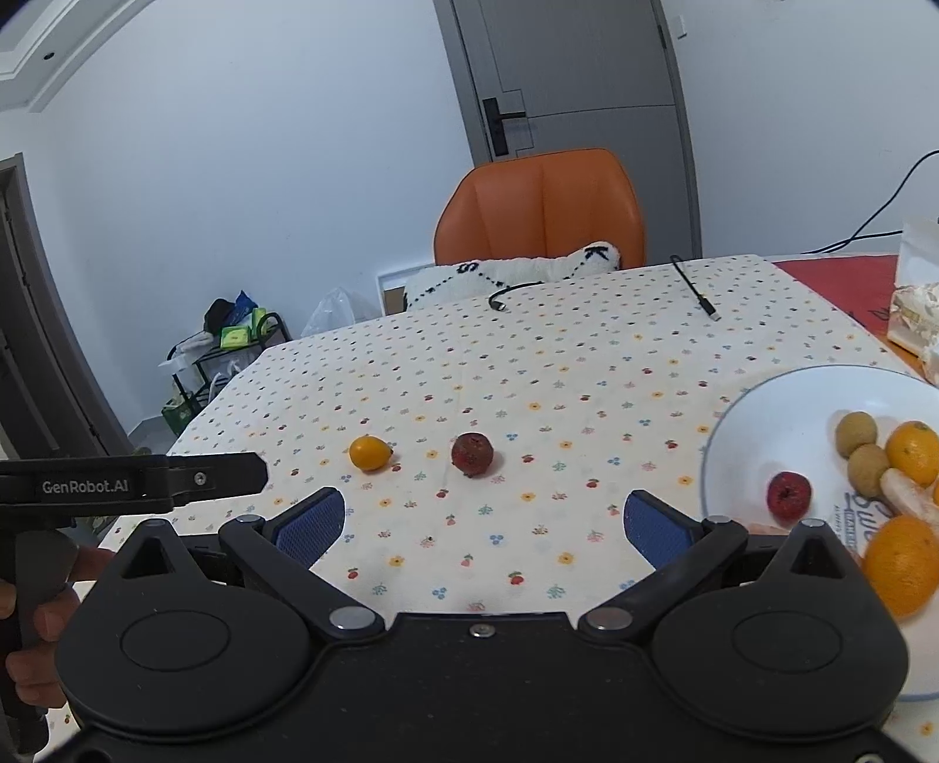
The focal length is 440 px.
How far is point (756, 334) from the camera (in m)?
0.328
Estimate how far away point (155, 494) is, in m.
0.125
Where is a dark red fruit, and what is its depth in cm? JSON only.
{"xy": [473, 453], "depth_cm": 25.7}
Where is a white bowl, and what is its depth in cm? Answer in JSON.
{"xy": [763, 411], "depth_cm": 20.2}
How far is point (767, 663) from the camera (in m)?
0.040
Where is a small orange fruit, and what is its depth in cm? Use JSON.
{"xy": [370, 452], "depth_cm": 28.2}
